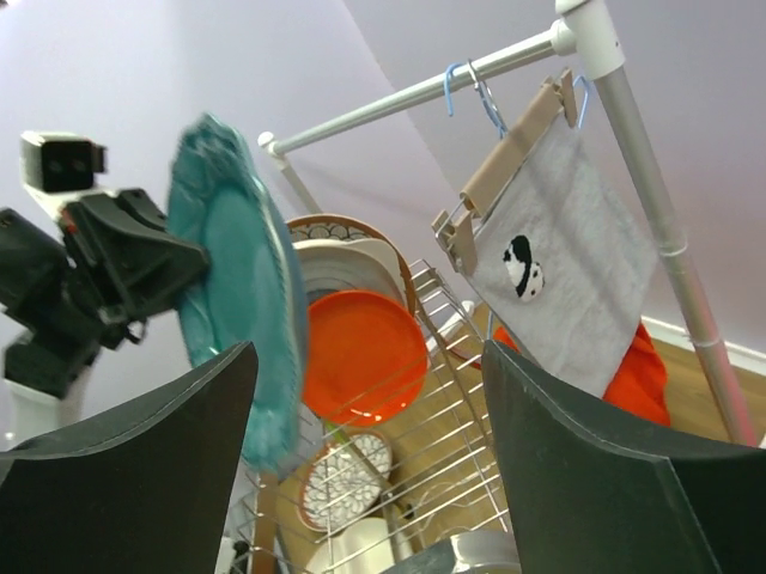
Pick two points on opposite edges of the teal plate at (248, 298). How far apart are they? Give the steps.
Real size ~ 19.2 cm
Edges: (204, 115), (274, 469)
Size in pixels = sqrt((274 - 204)**2 + (469 - 115)**2) = 361 px
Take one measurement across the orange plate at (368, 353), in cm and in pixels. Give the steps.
Real size ~ 15.2 cm
Edges: (362, 426), (371, 291)
Size in pixels = sqrt((371 - 362)**2 + (426 - 291)**2) = 135 px
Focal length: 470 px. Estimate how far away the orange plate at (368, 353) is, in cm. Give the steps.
Depth = focal length * real size / size in pixels = 470 * 15.2 / 135 = 52.9 cm
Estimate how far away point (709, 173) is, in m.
0.549
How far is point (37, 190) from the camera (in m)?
0.350
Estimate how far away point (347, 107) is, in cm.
92.3
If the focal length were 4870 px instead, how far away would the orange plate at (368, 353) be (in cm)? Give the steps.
Depth = focal length * real size / size in pixels = 4870 * 15.2 / 135 = 548.3 cm
